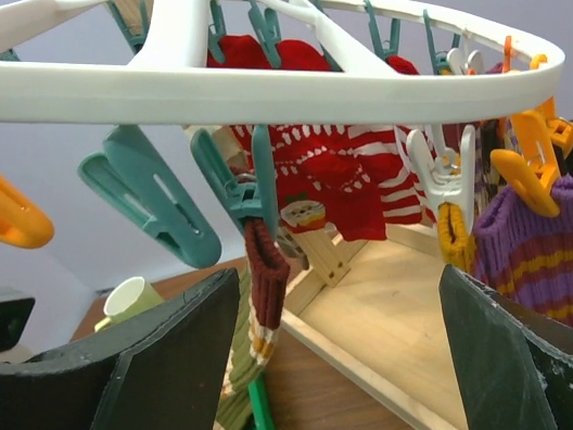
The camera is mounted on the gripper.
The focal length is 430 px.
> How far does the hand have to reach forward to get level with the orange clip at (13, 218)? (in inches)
About 0.7 in, forward only.
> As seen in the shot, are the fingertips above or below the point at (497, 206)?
The fingertips appear below the point at (497, 206) in the shot.
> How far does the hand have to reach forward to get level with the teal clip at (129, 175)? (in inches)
About 0.9 in, forward only.
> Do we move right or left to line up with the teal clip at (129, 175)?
Pretty sure it's left.
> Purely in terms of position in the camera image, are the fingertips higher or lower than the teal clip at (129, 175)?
The fingertips are lower in the camera image.
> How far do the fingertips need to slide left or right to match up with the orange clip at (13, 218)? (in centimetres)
I'd say 11.8 cm left.
